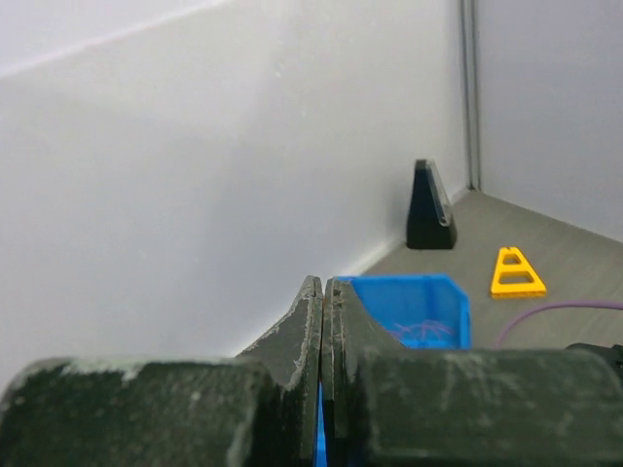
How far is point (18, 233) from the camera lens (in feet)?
1.884

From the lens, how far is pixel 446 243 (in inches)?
35.89

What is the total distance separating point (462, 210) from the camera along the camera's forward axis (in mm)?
1014

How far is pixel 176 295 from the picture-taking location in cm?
73.6

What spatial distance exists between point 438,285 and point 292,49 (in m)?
0.468

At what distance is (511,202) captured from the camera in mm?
1023

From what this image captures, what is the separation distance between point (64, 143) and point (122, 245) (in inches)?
6.56

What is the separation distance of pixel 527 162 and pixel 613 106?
0.229 m

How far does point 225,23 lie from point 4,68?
0.281m

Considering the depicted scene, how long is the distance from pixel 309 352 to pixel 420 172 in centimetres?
80.8

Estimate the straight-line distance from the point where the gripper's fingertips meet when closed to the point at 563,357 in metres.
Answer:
0.117

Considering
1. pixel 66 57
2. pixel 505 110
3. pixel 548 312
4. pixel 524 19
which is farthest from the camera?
pixel 505 110

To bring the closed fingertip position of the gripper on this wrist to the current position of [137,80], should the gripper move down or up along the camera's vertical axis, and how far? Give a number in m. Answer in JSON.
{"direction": "up", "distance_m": 0.227}

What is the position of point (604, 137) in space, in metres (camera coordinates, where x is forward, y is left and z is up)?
(0.765, -0.562, 0.184)

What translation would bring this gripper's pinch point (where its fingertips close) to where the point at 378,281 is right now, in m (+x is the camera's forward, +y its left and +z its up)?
(0.602, -0.115, -0.068)

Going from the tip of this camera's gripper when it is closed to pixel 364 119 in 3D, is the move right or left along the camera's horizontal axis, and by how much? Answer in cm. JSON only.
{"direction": "right", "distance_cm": 10.0}

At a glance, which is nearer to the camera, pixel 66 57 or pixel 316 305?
pixel 316 305

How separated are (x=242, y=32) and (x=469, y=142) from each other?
2.089 ft

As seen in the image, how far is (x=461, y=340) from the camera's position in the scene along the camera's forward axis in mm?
666

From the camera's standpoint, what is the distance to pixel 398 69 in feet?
2.720

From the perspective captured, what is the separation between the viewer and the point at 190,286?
74.6 centimetres

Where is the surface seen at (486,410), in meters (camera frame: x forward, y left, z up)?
(0.031, -0.013, -0.013)

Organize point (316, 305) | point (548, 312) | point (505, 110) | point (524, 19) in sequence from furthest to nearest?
point (505, 110)
point (524, 19)
point (548, 312)
point (316, 305)

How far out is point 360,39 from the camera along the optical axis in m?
0.758

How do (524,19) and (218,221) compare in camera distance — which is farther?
(524,19)

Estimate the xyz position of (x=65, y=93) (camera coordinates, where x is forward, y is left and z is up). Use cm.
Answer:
(54.7, 30.8, 17.6)

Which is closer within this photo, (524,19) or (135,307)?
(135,307)
